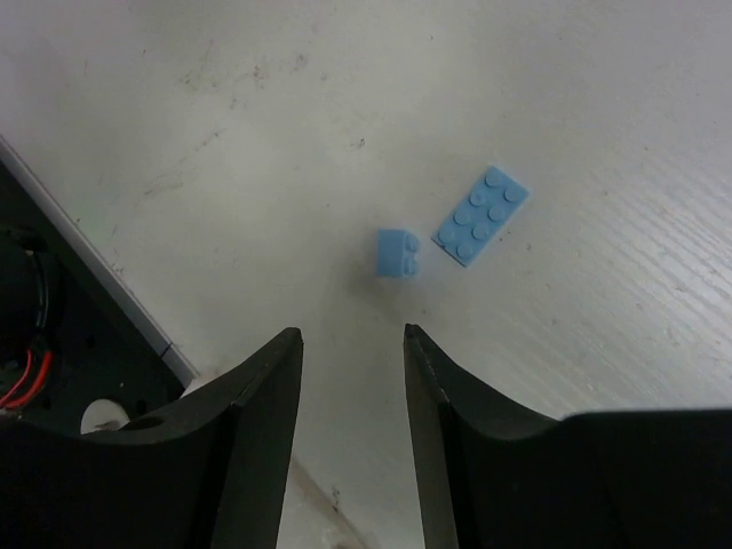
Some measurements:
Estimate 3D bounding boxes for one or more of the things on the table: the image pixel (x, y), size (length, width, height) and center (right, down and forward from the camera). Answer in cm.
- blue lego brick: [397, 249], [1.5, 1.1, 1.5], [1.2, -0.7, 15.4] cm

